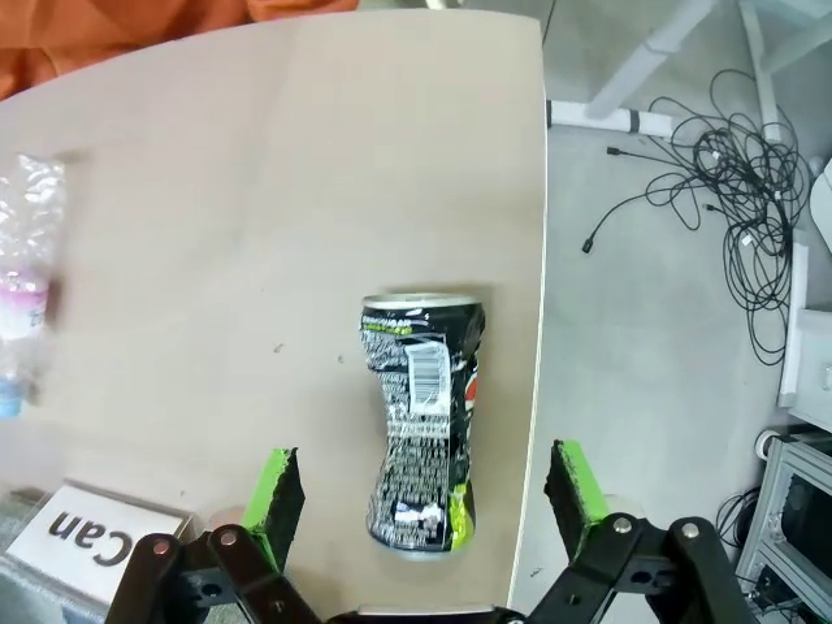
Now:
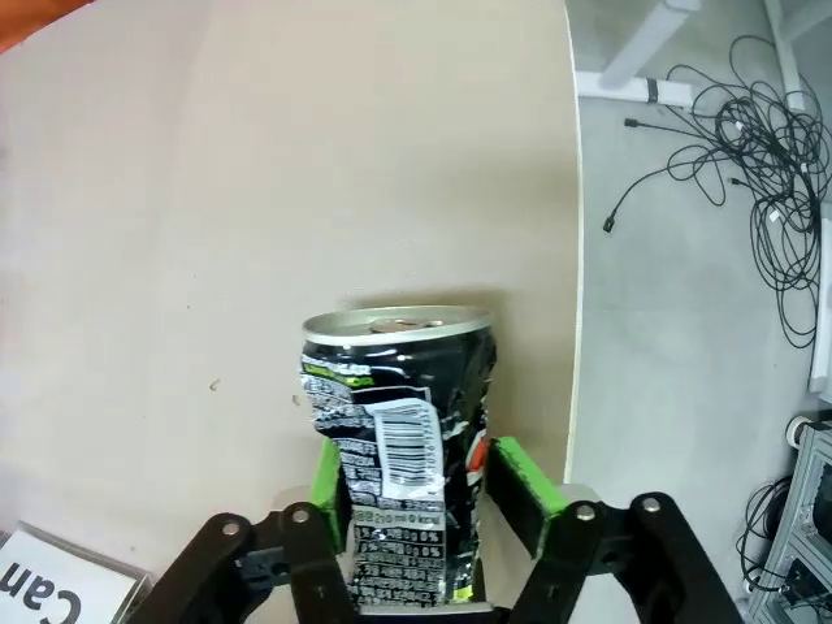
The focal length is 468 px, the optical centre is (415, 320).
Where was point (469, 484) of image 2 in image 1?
[466, 409]
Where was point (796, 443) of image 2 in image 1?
[764, 455]
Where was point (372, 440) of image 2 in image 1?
[405, 372]
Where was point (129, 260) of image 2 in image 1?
[210, 254]
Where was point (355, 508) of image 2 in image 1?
[389, 424]
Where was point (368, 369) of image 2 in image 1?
[408, 323]
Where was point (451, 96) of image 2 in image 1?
[458, 153]
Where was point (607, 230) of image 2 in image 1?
[586, 251]
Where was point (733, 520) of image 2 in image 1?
hidden
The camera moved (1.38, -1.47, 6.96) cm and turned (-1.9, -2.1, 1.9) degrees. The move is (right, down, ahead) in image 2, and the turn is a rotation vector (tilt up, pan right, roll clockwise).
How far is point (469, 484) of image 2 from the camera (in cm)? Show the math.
In image 1: (466, 409)
Lens distortion: small
Corrected for the turn = (466, 409) rotated by (1.9, 2.1, -1.9) degrees = (486, 391)
Disparity in y = 391 - 484 = -93 px
Pixels from centre = 391 - 320 = 71 px
Depth = (focal length · move down - pixels from centre · move ahead) / disparity = (468 · (-1.47) - 71 · 6.96) / (-93) = (-687.96 - 494.16) / (-93) = -1182.12 / (-93) = 12.7 cm
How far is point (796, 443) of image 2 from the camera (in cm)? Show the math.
In image 1: (764, 455)
Lens distortion: too large to triangulate
Depth by eye ≈ 94.0 cm
